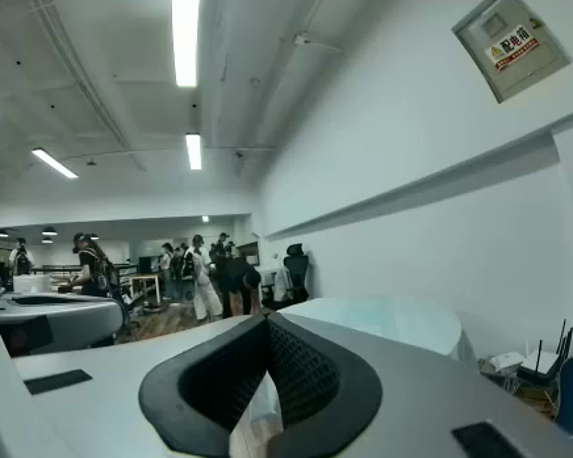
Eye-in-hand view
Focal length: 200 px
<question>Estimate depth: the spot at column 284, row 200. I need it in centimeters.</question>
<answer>The depth is 323 cm.</answer>
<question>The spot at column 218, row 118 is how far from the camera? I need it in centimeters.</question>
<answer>It's about 276 cm away.</answer>
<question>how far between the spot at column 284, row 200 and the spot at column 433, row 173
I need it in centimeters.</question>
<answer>Close to 237 cm.</answer>
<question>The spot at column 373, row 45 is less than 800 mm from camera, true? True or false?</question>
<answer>False.</answer>
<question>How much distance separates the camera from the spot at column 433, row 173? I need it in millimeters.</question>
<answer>The spot at column 433, row 173 sits about 1063 mm away.</answer>
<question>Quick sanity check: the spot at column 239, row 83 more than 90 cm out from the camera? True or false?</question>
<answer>True.</answer>
